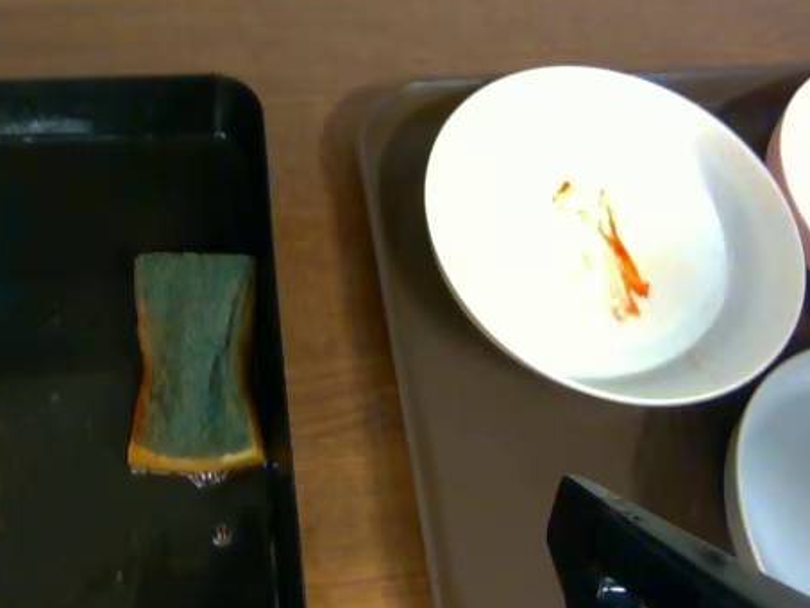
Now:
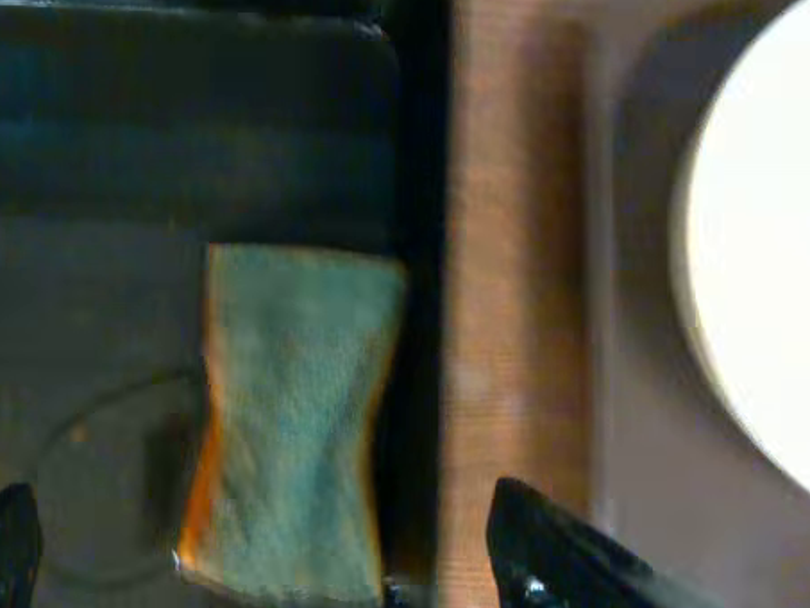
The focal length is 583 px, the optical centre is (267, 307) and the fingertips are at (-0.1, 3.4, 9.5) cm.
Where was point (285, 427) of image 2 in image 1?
[187, 353]
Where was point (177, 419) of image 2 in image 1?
[125, 380]
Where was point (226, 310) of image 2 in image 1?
[145, 290]
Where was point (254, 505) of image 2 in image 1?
[171, 403]
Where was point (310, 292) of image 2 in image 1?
[194, 272]
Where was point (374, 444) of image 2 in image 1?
[247, 365]
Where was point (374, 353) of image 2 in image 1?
[238, 305]
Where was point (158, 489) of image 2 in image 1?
[116, 429]
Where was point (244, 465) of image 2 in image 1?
[163, 381]
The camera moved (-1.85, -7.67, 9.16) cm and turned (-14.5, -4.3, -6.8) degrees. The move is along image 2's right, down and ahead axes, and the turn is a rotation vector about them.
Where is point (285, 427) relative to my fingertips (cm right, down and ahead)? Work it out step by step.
Same point in image 1: (187, 353)
Lens distortion: small
Without the rotation = (187, 353) rotated by (14.5, 4.3, 6.8) degrees = (234, 197)
Parallax in y = 197 - 427 = -230 px
Pixels from centre = 197 - 307 = -110 px
Depth = (focal length * move down - pixels from centre * move ahead) / parallax = (583 * (-7.67) - (-110) * 9.16) / (-230) = (-4471.61 - (-1007.6)) / (-230) = -3464.01 / (-230) = 15.1 cm
Right of the camera = (x - centre x) * depth / focal length = (285 - 267) * 15.1 / 583 = 0.5 cm
Down from the camera = (y - centre y) * depth / focal length = (427 - 307) * 15.1 / 583 = 3.1 cm
Offset = (right, down, depth) - fingertips = (0.5, 3.1, 15.1) - (-0.1, 3.4, 9.5) = (0.6, -0.3, 5.6) cm
Between the fingers? no
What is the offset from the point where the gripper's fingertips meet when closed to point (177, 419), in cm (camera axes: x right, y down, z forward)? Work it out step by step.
Same point in image 1: (125, 380)
Lens distortion: small
Without the rotation = (125, 380) rotated by (14.5, 4.3, 6.8) degrees = (171, 217)
Parallax in y = 217 - 419 = -202 px
Pixels from centre = 217 - 307 = -90 px
Depth = (focal length * move down - pixels from centre * move ahead) / parallax = (583 * (-7.67) - (-90) * 9.16) / (-202) = (-4471.61 - (-824.4)) / (-202) = -3647.21 / (-202) = 18.1 cm
Right of the camera = (x - centre x) * depth / focal length = (177 - 267) * 18.1 / 583 = -2.8 cm
Down from the camera = (y - centre y) * depth / focal length = (419 - 307) * 18.1 / 583 = 3.5 cm
Offset = (right, down, depth) - fingertips = (-2.8, 3.5, 18.1) - (-0.1, 3.4, 9.5) = (-2.7, 0.1, 8.6) cm
Between the fingers? no
